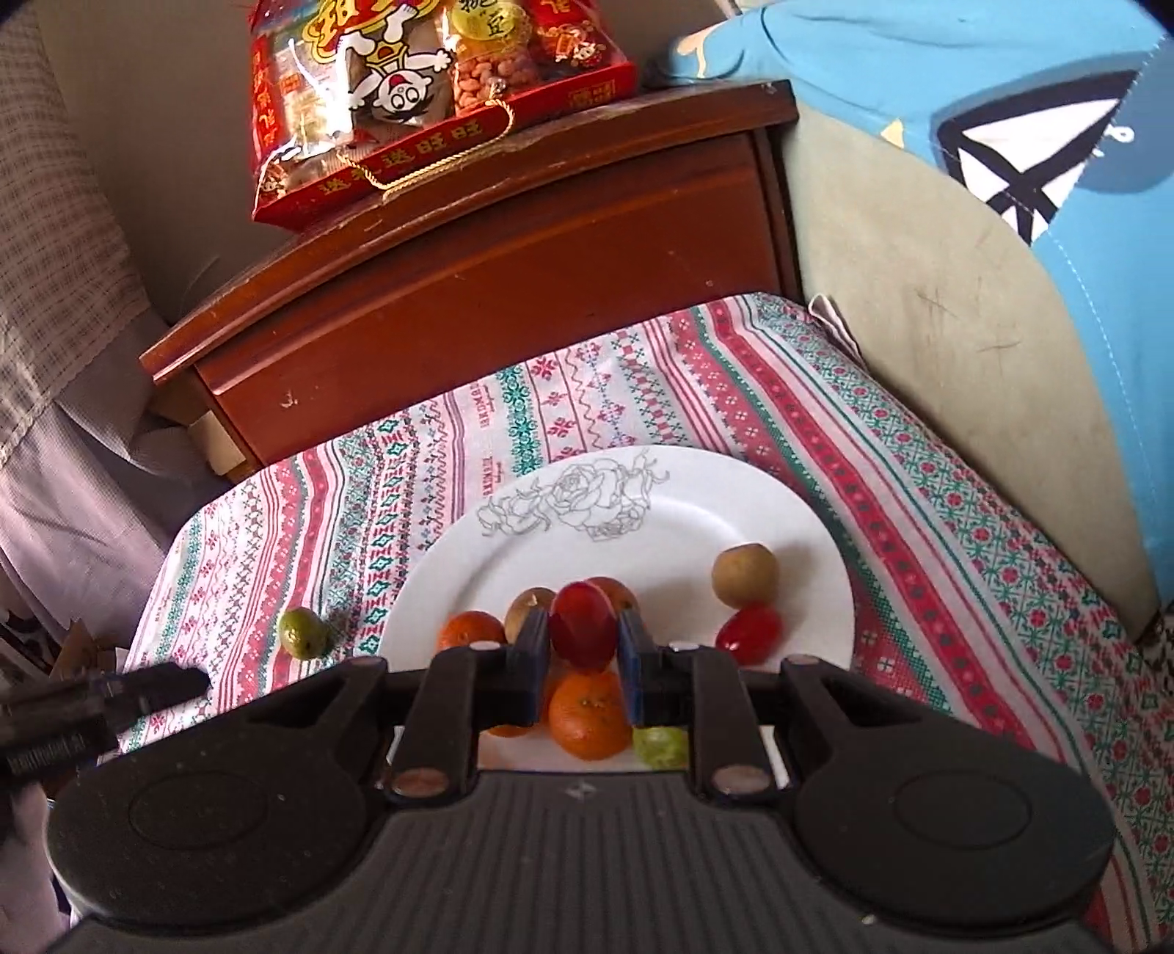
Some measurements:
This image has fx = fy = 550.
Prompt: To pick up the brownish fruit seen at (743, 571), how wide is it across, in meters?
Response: 0.026 meters

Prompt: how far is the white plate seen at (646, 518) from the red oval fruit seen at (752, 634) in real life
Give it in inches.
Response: 3.8 inches

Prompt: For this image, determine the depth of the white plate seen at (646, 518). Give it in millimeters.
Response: 270 millimeters

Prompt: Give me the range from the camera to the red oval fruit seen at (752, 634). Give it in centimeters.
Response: 18.9 centimeters

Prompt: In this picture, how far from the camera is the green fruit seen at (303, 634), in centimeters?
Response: 26.4 centimeters

